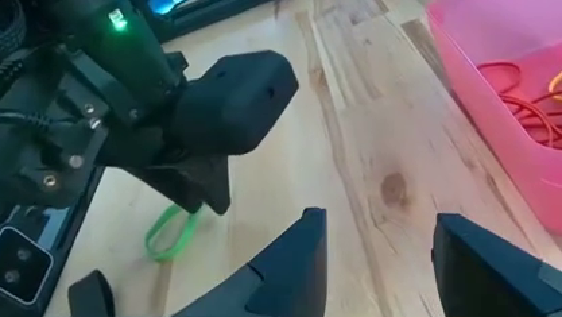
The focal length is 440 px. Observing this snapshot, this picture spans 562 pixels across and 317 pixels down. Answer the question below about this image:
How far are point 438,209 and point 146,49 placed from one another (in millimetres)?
176

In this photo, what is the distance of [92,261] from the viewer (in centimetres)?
34.3

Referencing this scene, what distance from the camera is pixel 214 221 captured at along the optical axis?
321 millimetres

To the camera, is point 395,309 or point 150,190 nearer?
point 395,309

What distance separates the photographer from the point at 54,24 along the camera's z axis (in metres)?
0.18

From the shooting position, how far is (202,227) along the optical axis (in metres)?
0.32

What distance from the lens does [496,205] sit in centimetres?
23.2

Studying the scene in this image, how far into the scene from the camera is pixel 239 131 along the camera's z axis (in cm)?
19.7

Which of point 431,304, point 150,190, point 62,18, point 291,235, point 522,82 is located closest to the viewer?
point 291,235

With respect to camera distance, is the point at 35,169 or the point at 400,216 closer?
the point at 35,169

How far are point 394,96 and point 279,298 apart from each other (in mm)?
308

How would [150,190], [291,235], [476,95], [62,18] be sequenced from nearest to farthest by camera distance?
[291,235] → [62,18] → [476,95] → [150,190]

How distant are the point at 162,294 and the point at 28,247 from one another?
0.11m

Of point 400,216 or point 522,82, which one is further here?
point 522,82

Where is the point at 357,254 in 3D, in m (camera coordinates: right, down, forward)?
(0.044, 0.054, 0.248)

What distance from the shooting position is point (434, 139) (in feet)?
0.96

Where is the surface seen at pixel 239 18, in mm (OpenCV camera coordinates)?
(-58, -203, 645)

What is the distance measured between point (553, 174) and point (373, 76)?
23.1 centimetres

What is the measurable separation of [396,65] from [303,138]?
0.11 metres

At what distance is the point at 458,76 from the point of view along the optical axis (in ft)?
0.90

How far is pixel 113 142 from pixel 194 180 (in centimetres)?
5.1

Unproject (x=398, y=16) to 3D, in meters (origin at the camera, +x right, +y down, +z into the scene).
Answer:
(0.126, -0.152, 0.456)

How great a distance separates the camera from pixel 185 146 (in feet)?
0.73
